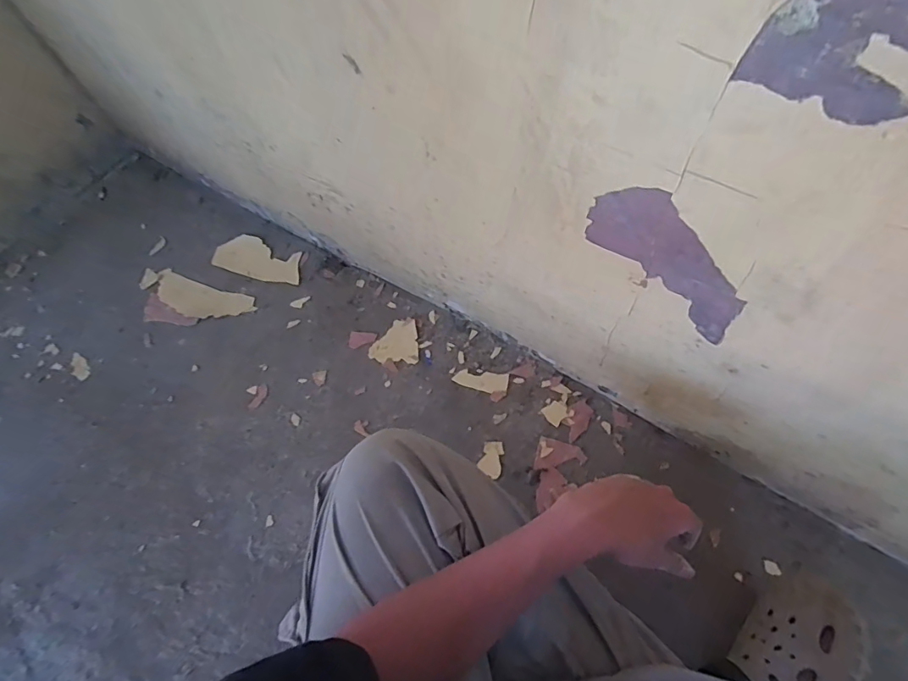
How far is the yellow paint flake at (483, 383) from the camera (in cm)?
75.6
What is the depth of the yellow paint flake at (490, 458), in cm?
70.0
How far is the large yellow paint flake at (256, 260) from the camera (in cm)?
92.2
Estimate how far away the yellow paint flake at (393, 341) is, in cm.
80.5
